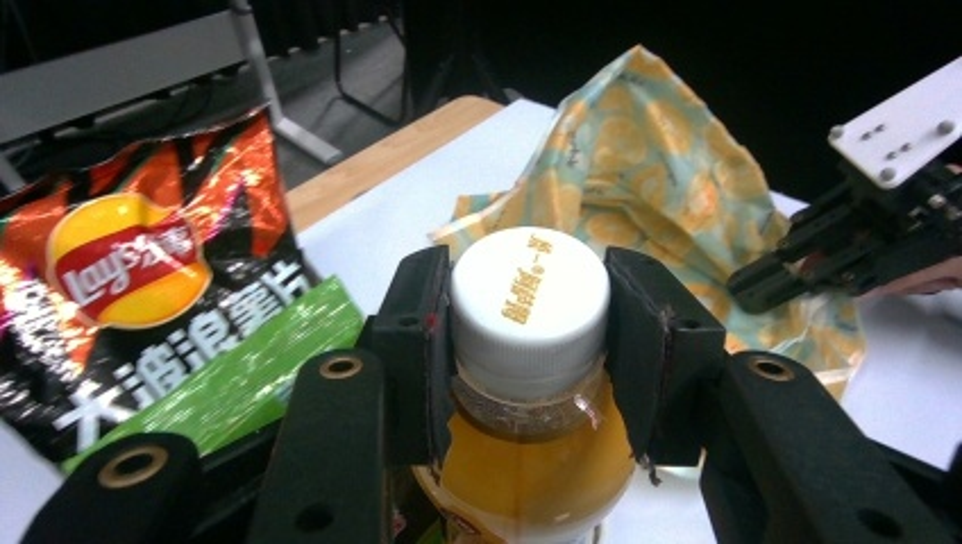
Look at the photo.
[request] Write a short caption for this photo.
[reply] Robot gripper holding a capped drink bottle
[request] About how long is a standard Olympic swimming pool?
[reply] 50 metres
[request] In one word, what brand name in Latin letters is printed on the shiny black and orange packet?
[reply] Lay's
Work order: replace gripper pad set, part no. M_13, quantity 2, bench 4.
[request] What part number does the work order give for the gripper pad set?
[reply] M_13
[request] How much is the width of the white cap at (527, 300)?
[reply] Something like 2.8 cm.
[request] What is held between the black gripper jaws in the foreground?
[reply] a bottle
